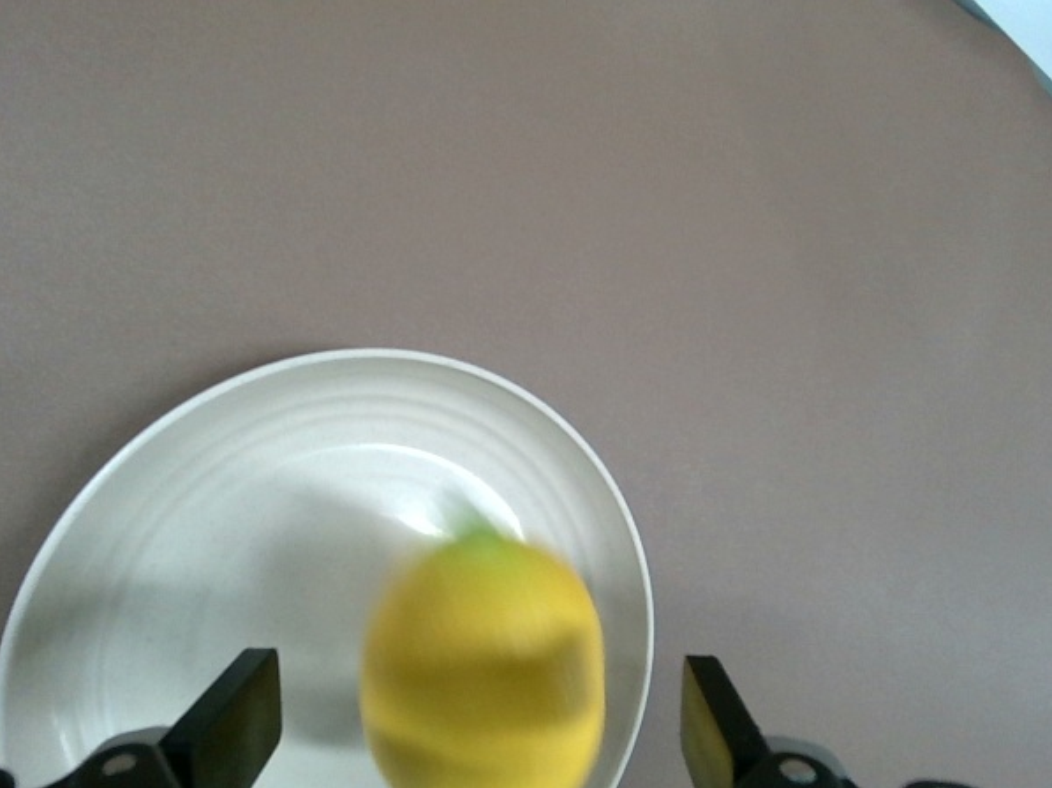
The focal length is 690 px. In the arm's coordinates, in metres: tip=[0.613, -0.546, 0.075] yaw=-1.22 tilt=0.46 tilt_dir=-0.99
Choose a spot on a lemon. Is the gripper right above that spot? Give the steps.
Lemon: pixel (480, 683)
Spot straight below the gripper: (474, 680)
Gap right in the image ≈ 0.001 m
Gap up in the image ≈ 0.000 m
Image right, in the arm's axes = (cos(yaw), sin(yaw)) = (cos(-1.22), sin(-1.22)) = (0.344, -0.939)
Image up, in the arm's axes = (-sin(yaw), cos(yaw)) = (0.939, 0.344)
Move = gap right × image right + gap up × image up = 0.001 × (0.344, -0.939) + 0.000 × (0.939, 0.344) = (0.000, -0.001) m
Target = tip + move = (0.613, -0.546) + (0.000, -0.001) = (0.613, -0.547) m
Length of the move = √(0.000² + (-0.001)²) = 0.001 m
Lined up (within 0.02 m)? 0.001 < 0.02, so yes
